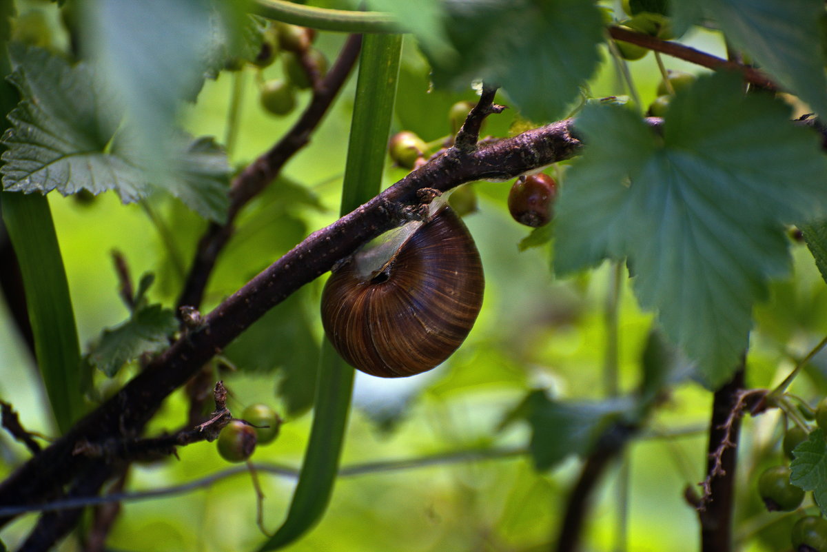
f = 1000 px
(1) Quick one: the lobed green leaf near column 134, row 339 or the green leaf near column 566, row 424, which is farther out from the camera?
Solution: the green leaf
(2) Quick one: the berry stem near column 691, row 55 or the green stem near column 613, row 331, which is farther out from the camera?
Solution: the green stem
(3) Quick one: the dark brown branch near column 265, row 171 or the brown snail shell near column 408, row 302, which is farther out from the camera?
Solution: the dark brown branch
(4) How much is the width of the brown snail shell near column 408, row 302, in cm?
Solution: 3.7 cm
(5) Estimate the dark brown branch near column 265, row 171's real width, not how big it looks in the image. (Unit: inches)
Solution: 0.3 in
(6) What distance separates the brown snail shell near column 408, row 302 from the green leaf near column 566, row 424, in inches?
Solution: 5.2 in
